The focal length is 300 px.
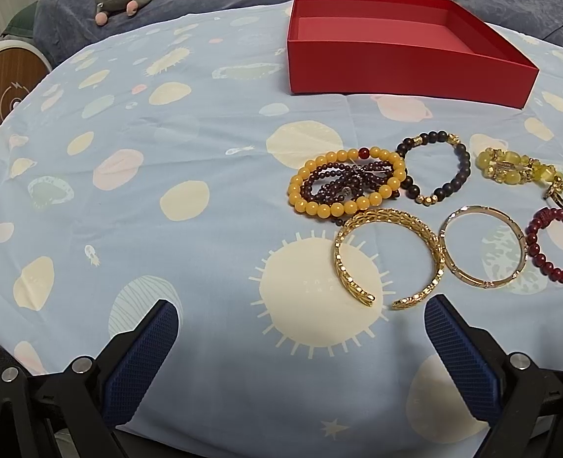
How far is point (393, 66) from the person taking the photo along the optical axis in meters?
0.21

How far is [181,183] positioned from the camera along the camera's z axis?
19.7 cm

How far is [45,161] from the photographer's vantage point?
242mm

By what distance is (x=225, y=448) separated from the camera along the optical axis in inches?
4.26

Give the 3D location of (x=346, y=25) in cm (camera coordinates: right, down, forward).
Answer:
(8.6, -27.7, 34.1)

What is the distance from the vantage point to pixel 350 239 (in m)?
0.16

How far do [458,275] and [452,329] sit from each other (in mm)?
66

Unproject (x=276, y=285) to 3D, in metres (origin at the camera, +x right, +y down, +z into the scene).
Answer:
(-0.003, 0.028, 0.151)

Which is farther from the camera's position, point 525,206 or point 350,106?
point 350,106

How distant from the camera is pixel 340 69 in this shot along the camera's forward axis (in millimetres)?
218

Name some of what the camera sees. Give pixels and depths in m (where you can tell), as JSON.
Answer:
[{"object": "orange bead bracelet", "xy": [347, 188]}, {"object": "thin gold bangle", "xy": [482, 245]}, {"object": "spotted cloth", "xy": [150, 165], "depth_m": 0.212}, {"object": "open red box", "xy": [402, 71], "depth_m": 0.212}, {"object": "black bead bracelet", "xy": [438, 175]}, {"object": "gold cuff", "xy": [390, 257], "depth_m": 0.152}]

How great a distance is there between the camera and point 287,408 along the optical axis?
0.12 meters

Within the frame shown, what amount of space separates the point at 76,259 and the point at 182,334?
0.325ft

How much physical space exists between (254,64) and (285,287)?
0.807 ft

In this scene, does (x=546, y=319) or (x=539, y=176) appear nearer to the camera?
(x=546, y=319)

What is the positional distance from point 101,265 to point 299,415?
0.14 metres

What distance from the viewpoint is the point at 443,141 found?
0.641 feet

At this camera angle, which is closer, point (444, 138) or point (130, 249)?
point (130, 249)
